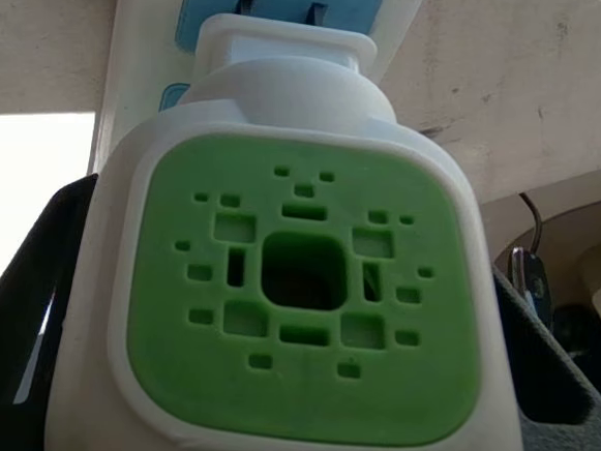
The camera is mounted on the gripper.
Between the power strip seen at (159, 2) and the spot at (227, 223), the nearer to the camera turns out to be the spot at (227, 223).
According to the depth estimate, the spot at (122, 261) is 0.076 meters from the camera.
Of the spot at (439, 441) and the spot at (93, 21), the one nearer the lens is the spot at (439, 441).
